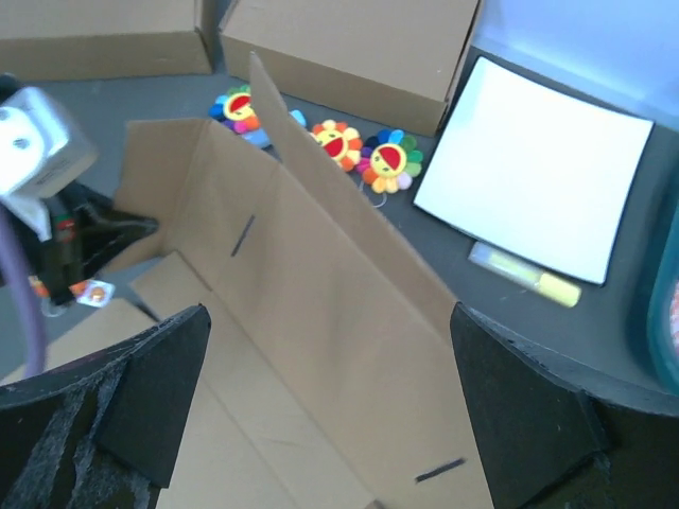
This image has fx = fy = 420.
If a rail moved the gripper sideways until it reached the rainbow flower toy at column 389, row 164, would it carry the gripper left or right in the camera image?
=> Right
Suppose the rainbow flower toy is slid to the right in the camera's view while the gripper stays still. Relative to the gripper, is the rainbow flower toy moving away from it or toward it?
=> Away from it
